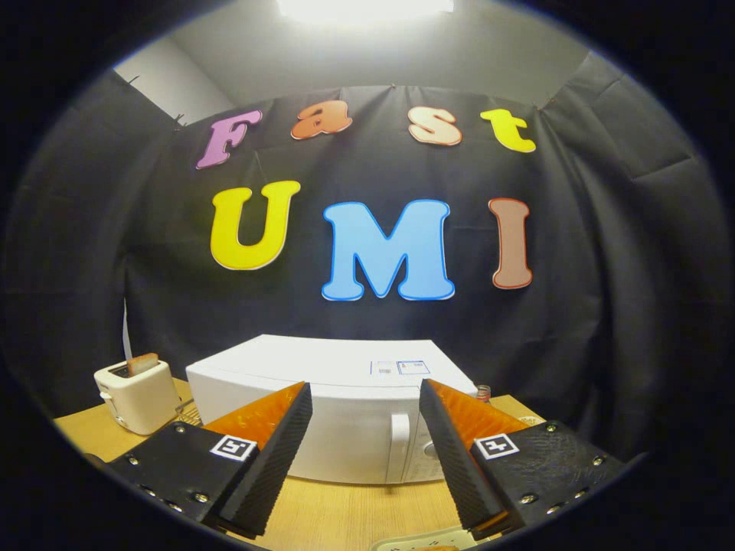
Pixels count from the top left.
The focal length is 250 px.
(1) closer to camera: the spot at (535,258) or the spot at (201,158)?
Solution: the spot at (535,258)
(2) how far away is the spot at (426,174) from the camera in this shot
Solution: about 66.0 centimetres
(3) Need depth of the spot at (358,171) from the camera.
Solution: about 67.4 centimetres
(4) Depth reading at the spot at (315,436)?
Solution: about 24.7 centimetres
(5) Estimate depth: the spot at (427,196).
Solution: about 64.9 centimetres
(6) the spot at (406,220) further than 100 centimetres from cam
Solution: nope
